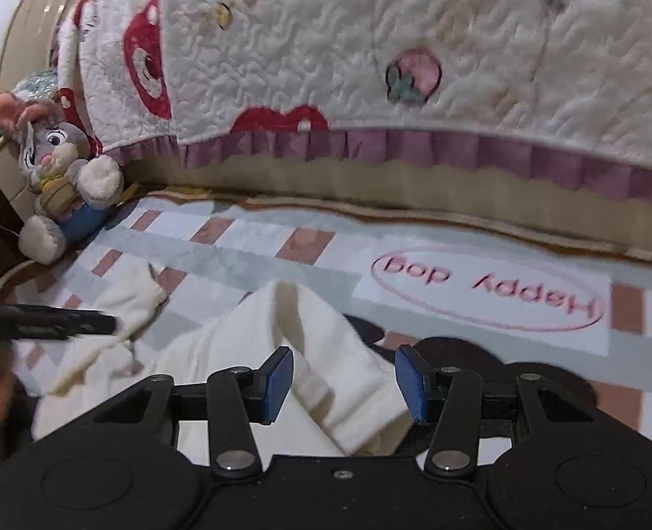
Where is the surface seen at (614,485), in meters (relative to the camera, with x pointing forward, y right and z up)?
(0.037, 0.047, -0.037)

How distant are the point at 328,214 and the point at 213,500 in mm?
507

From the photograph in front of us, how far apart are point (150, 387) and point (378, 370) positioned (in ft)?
0.852

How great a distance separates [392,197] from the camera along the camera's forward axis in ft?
1.653

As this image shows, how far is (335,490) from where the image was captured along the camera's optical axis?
5.0 cm

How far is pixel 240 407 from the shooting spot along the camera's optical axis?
0.249ft

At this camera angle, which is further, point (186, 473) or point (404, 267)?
point (404, 267)

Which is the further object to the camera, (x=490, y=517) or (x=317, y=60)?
(x=317, y=60)

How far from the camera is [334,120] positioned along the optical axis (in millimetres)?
438

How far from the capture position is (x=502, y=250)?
391mm

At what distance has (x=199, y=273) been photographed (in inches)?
21.31

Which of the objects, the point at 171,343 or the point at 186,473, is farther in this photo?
the point at 171,343

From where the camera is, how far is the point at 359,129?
44.1 cm

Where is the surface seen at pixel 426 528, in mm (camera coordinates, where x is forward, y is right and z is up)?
(40, 13, -37)

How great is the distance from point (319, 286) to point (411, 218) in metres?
0.157

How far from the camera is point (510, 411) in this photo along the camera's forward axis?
0.260 feet

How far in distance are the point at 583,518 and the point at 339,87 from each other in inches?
17.88
